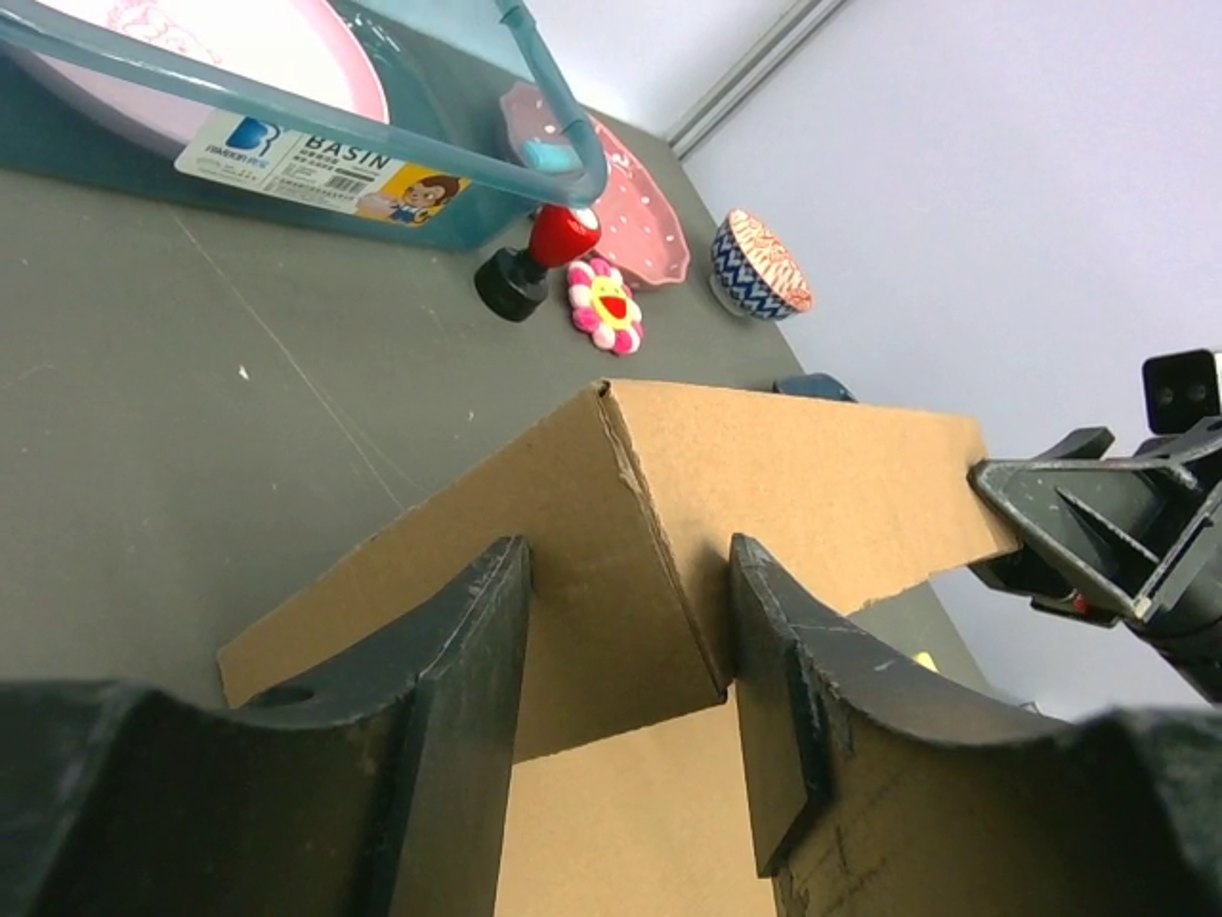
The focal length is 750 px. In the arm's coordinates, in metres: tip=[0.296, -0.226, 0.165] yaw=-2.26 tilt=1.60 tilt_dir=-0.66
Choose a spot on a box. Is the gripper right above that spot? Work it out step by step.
Box: pixel (631, 488)
Spot straight below the gripper: (625, 555)
Gap right in the picture ≈ -0.014 m
Gap up in the picture ≈ -0.001 m
Picture right, in the arm's axes = (cos(yaw), sin(yaw)) = (cos(-2.26), sin(-2.26)) = (-0.636, -0.772)
Picture up, in the arm's axes = (-sin(yaw), cos(yaw)) = (0.772, -0.636)
Move = gap right · picture right + gap up · picture up = -0.014 · (-0.636, -0.772) + (-0.001) · (0.772, -0.636) = (0.008, 0.011) m
New position = tip + move = (0.296, -0.226) + (0.008, 0.011) = (0.304, -0.215) m
Distance to move = √(0.008² + 0.011²) = 0.014 m
Lined up (within 0.02 m)? 0.014 < 0.02, so yes
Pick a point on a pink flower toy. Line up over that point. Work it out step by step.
Pink flower toy: pixel (600, 297)
Spot straight below the gripper: (625, 555)
Gap right in the picture ≈ 0.104 m (measured in the arm's xy plane; from this camera angle, the point appears left of the landing spot)
Gap up in the picture ≈ 0.337 m
Picture right, in the arm's axes = (cos(yaw), sin(yaw)) = (cos(-2.26), sin(-2.26)) = (-0.636, -0.772)
Picture up, in the arm's axes = (-sin(yaw), cos(yaw)) = (0.772, -0.636)
Move = gap right · picture right + gap up · picture up = 0.104 · (-0.636, -0.772) + 0.337 · (0.772, -0.636) = (0.194, -0.295) m
New position = tip + move = (0.296, -0.226) + (0.194, -0.295) = (0.490, -0.521) m
Distance to move = √(0.194² + (-0.295)²) = 0.353 m
Lined up already (within 0.02 m)? 0.353 ≥ 0.02, so no
